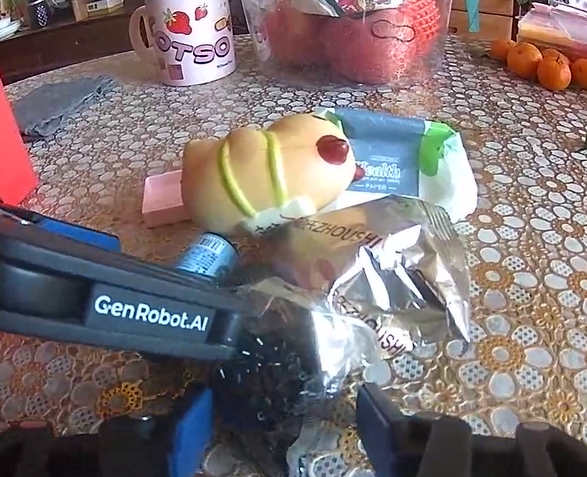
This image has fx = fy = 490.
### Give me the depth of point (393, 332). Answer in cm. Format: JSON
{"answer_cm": 15.9}

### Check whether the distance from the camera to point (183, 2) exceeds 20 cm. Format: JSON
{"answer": true}

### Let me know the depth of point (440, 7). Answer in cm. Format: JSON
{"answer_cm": 39.1}

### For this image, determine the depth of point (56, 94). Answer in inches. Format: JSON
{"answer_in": 18.3}

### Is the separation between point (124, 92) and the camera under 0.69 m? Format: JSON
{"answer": true}

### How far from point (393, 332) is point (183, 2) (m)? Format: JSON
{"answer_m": 0.371}

